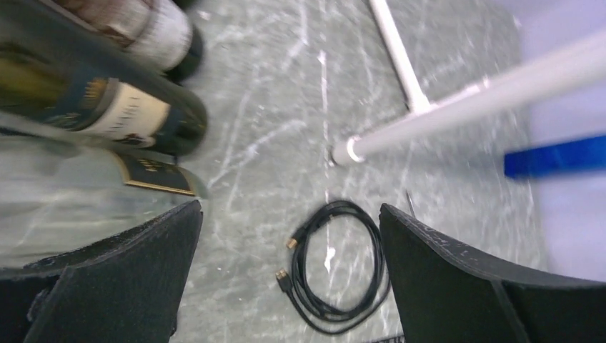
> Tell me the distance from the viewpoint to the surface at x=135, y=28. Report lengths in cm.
That's 25.0 centimeters.
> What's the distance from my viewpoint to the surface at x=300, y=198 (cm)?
The depth is 41.8 centimeters.
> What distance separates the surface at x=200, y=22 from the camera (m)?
Estimated at 0.387 meters.
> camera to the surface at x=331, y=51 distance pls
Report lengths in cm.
Depth: 48.2 centimeters.
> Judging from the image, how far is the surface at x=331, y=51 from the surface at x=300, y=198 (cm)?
About 23.9 centimeters.
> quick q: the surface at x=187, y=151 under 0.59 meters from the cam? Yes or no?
yes
